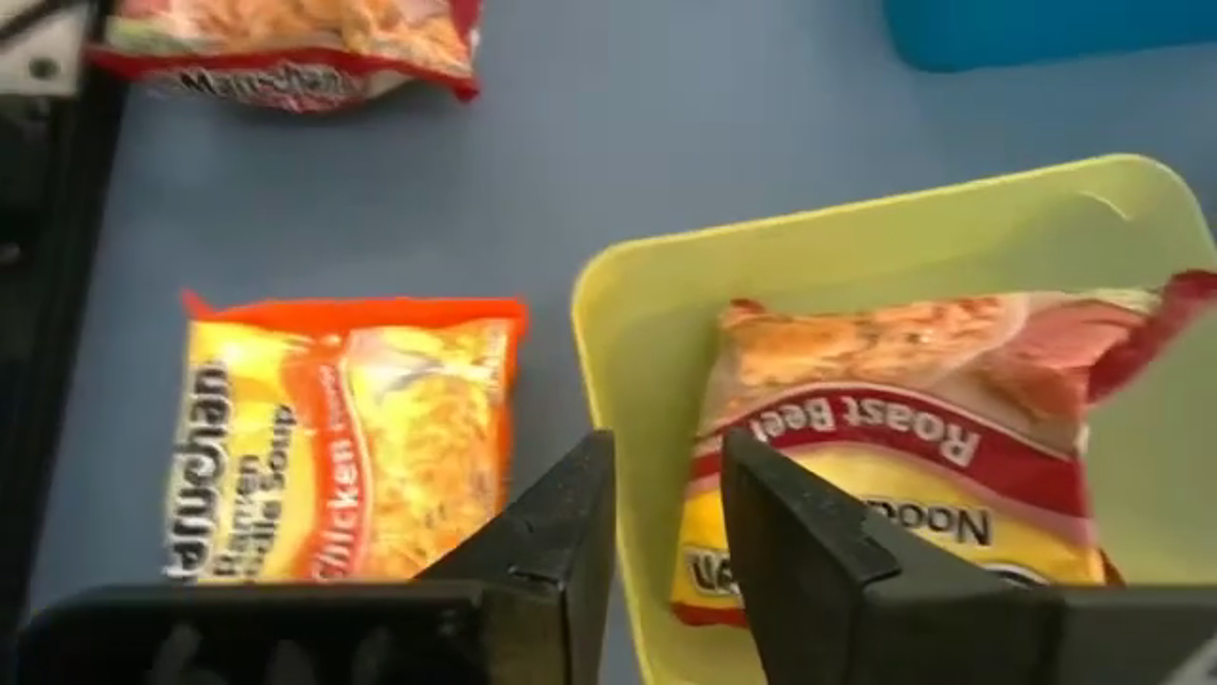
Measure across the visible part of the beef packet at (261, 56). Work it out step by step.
Actual size ≈ 13.2 cm
Edge pixels: (90, 56), (472, 56)
Size in pixels = 472 - 90 = 382 px
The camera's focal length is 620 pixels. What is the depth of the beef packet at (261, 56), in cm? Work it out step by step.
Depth = focal length × actual size / size in pixels = 620 × 13.2 / 382 = 21.4 cm
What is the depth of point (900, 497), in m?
0.172
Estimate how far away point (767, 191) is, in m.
0.250
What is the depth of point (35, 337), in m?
0.218
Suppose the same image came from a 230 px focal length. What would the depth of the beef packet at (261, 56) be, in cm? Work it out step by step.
Depth = focal length × actual size / size in pixels = 230 × 13.2 / 382 = 7.9 cm
